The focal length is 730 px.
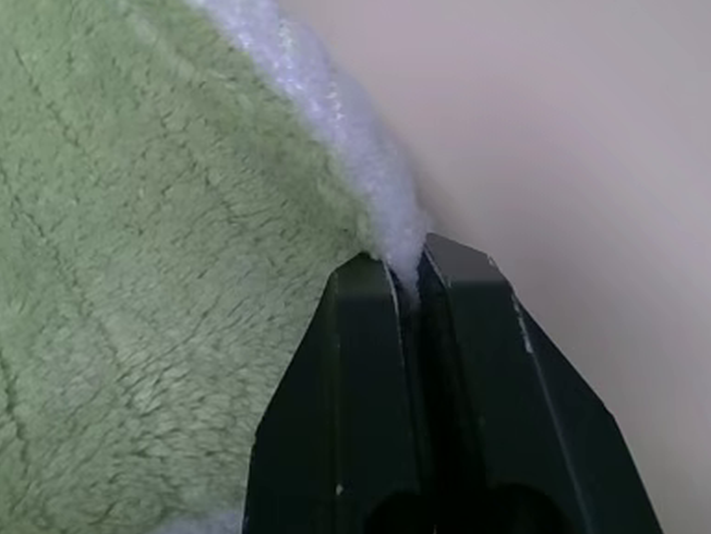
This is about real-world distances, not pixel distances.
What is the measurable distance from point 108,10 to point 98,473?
70mm

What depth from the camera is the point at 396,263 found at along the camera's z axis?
0.084 m

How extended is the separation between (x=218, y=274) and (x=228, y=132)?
0.070ft

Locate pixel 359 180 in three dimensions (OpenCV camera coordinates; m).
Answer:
(0.000, -0.012, 0.101)

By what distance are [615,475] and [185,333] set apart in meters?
0.057

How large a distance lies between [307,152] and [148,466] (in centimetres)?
4.7

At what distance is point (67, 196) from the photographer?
0.104 metres

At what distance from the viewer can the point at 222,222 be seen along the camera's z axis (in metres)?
0.103

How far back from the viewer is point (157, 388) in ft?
0.307

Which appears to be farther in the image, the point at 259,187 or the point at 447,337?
the point at 259,187

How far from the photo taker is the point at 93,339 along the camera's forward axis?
96 millimetres

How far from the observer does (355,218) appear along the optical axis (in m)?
0.099

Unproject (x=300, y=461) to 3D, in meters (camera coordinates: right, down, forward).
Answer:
(-0.005, 0.016, 0.063)

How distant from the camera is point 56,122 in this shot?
10.8 centimetres

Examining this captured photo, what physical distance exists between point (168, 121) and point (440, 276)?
0.170 ft

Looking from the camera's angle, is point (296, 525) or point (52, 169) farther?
point (52, 169)

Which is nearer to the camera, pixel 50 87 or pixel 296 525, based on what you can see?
pixel 296 525

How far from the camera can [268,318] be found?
0.099m

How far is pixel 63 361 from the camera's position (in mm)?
94

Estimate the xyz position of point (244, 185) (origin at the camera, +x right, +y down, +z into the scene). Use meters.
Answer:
(-0.016, -0.012, 0.104)
